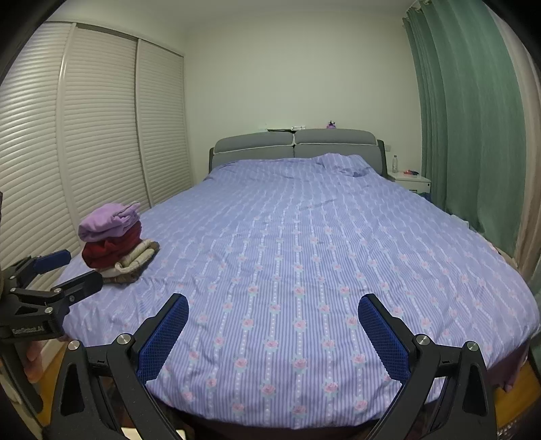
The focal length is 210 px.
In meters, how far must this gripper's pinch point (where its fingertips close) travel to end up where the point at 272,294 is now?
0.288

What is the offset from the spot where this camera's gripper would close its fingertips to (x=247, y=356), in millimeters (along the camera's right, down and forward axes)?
(-44, 161, 162)

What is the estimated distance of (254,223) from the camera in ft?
2.340

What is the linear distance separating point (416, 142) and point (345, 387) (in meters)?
2.449

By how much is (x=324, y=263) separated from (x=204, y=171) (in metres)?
2.298

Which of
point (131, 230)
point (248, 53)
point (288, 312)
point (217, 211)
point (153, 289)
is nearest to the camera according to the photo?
point (288, 312)

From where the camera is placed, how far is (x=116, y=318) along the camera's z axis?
349 mm

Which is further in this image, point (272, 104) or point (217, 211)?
point (272, 104)

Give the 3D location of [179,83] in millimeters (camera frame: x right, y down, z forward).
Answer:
(-1122, -1782, 1825)

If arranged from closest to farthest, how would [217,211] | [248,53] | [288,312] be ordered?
1. [288,312]
2. [217,211]
3. [248,53]

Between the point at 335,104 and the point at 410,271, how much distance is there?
6.768 ft

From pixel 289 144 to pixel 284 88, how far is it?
0.685 meters

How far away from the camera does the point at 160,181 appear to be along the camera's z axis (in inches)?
72.72

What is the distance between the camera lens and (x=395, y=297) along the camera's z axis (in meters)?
0.348

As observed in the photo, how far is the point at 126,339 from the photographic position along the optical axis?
0.062 meters

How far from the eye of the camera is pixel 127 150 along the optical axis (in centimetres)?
135.9

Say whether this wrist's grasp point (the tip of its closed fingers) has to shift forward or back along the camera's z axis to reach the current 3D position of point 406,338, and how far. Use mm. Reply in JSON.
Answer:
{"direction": "back", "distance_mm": 63}

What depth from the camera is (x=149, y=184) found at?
169.1cm

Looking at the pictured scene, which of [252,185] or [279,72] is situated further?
[279,72]

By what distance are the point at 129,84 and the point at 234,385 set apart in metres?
2.157

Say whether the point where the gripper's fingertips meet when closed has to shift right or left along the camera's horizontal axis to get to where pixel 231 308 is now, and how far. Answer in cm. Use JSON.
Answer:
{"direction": "left", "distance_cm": 8.3}

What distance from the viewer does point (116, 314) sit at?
1.171 feet

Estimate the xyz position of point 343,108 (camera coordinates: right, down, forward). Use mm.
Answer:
(735, -1308, 1839)

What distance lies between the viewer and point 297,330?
325mm

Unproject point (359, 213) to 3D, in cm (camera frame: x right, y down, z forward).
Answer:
(31.2, -7.0, 71.7)

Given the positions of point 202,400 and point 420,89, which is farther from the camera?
point 420,89

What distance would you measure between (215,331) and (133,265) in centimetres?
32.6
